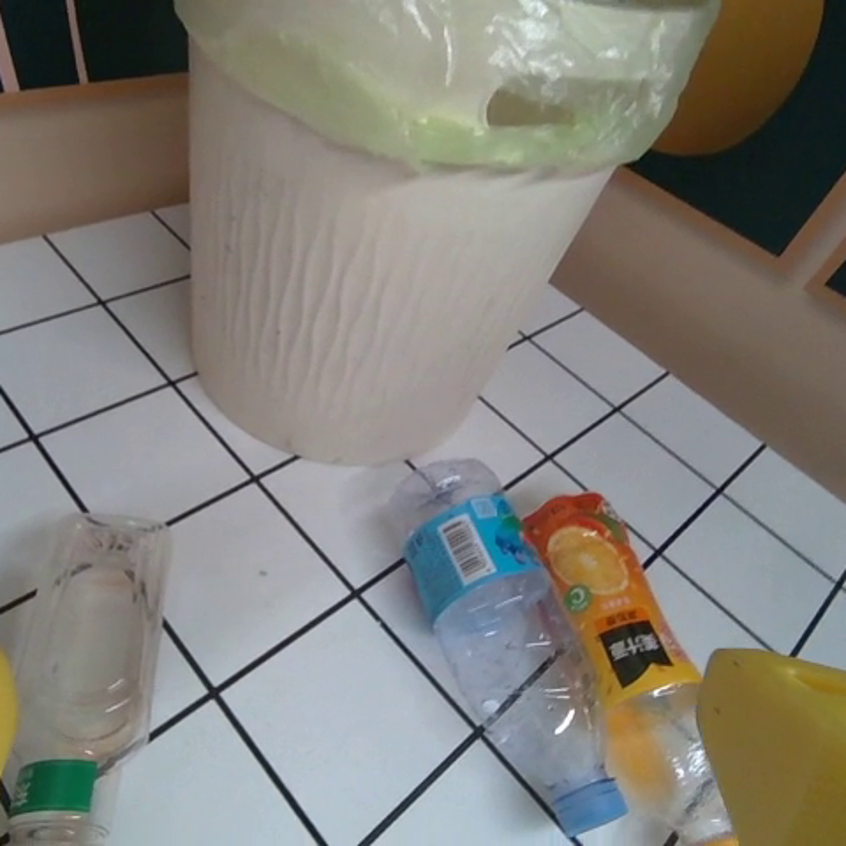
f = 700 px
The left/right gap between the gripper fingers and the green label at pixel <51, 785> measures 117 mm to the left.
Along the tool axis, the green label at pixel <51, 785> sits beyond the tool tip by 110 mm.
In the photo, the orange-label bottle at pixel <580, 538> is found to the right of the gripper.
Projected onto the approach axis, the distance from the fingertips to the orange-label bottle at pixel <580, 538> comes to 263 mm.
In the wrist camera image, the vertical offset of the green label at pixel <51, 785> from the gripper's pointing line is 173 mm down.
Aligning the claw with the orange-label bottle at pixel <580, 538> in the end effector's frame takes 132 mm to the right and 164 mm down.
